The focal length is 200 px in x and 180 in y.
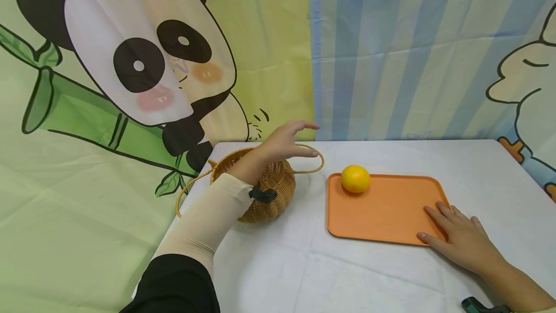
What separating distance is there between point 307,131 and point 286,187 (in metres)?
0.351

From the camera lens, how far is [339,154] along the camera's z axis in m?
0.706

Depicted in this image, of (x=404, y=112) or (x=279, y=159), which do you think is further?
(x=404, y=112)

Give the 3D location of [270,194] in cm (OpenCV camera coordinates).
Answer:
(-1.9, 8.8, 42.9)

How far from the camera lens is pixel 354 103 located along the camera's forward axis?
637 mm

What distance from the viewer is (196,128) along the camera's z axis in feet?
2.408

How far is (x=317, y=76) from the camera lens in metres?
0.589

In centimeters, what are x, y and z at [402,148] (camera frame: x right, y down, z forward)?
(40.5, -3.3, 67.6)

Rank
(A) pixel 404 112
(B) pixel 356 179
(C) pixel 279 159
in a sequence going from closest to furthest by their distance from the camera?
(C) pixel 279 159, (B) pixel 356 179, (A) pixel 404 112

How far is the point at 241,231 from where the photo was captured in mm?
559

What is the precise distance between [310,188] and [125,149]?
50.6 cm

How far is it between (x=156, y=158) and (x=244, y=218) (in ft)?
1.105

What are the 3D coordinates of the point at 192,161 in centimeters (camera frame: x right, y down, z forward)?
(-32.1, 2.0, 74.2)

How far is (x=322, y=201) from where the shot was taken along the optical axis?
0.584m

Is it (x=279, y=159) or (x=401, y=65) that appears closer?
(x=279, y=159)

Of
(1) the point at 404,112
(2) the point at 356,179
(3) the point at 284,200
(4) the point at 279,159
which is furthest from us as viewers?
(1) the point at 404,112

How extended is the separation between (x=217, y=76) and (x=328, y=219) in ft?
1.901

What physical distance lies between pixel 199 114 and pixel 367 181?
0.610 m

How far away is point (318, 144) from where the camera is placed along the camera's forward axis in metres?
0.763

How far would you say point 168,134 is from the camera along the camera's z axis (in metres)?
0.655

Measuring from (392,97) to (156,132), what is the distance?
725 millimetres

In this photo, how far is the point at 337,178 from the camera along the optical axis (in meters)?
0.630

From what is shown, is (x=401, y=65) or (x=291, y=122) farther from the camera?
(x=401, y=65)
